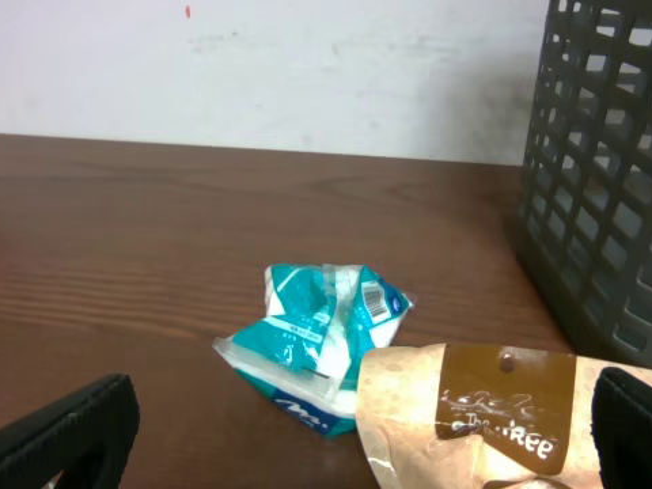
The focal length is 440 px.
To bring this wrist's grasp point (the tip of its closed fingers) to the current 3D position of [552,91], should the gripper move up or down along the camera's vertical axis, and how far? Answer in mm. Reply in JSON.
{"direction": "up", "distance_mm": 148}

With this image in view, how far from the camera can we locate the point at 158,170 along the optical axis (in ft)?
1.824

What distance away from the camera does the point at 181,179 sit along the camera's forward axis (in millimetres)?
536

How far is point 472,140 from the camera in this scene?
1.918 feet

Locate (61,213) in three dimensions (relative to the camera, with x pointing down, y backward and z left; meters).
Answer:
(-0.032, -0.466, 0.273)

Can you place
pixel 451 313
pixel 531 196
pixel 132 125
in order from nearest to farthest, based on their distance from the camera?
1. pixel 451 313
2. pixel 531 196
3. pixel 132 125

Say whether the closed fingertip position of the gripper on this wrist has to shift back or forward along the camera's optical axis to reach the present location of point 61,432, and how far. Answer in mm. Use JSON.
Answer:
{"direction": "back", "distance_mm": 23}

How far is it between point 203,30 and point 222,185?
0.196 m

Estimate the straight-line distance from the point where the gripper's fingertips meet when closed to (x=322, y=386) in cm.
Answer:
15.2

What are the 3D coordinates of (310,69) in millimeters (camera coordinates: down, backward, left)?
(-220, -558, 19)

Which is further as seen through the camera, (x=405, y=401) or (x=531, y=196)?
(x=531, y=196)

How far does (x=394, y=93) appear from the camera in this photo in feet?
1.844

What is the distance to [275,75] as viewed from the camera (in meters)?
0.566

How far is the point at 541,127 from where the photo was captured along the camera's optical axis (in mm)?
346

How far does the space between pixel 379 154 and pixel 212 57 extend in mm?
249

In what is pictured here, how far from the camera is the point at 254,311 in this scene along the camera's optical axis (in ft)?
1.143

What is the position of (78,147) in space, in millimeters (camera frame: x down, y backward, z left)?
(-132, -610, 336)

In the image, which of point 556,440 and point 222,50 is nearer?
point 556,440

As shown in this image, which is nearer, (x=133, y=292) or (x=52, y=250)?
(x=133, y=292)

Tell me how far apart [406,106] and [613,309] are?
0.386 meters

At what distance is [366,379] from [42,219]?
1.279ft

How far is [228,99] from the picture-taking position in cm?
59.0

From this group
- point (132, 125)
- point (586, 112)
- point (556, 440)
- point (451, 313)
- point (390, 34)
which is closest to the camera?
point (556, 440)

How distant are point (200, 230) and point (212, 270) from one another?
0.071m

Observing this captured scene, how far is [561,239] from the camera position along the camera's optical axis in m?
0.324

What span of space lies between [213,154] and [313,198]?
18.4 cm

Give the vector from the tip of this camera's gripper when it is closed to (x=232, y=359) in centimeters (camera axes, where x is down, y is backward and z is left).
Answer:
(2.7, -14.3, 5.3)
